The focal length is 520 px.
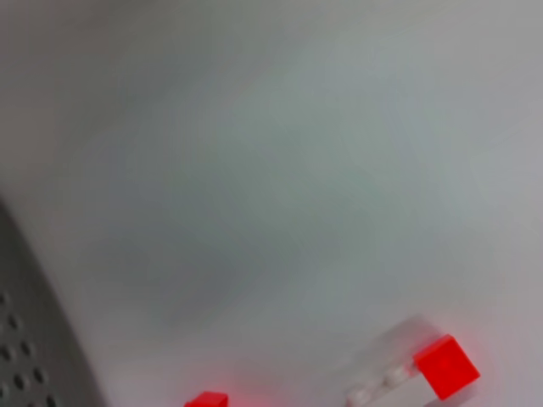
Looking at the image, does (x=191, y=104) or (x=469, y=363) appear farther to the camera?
(x=191, y=104)

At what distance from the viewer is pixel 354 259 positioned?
0.194 m

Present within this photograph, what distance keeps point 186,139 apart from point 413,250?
0.324 ft

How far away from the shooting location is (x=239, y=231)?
0.203 metres

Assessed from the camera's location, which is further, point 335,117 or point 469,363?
point 335,117

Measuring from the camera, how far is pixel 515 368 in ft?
0.595

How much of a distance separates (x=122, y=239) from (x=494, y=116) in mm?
150

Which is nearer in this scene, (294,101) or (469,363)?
(469,363)

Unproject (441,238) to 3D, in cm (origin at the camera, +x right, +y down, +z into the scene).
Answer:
(6.4, 1.2, 18.9)

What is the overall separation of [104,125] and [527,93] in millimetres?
164

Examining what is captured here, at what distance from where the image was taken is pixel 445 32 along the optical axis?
0.641 ft

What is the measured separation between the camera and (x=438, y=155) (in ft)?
0.630

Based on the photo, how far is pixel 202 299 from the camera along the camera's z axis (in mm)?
203

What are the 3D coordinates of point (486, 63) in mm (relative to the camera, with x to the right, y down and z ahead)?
(81, -53, 192)

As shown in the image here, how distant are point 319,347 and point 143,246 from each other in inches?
3.14

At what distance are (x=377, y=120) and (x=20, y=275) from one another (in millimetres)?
146

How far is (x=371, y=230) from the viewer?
194 millimetres

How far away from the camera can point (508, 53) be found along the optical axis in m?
0.191

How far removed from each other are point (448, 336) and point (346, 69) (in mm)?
105

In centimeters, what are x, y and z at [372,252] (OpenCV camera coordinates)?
(4.0, 1.7, 19.3)

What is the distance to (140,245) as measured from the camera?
8.24 inches
